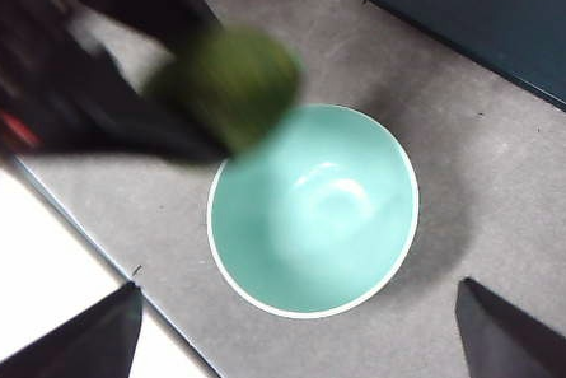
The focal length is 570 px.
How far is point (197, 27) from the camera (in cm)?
24.9
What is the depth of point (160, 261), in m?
0.393
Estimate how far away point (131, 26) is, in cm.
25.3
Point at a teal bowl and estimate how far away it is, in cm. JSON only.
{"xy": [312, 214], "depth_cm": 36.7}
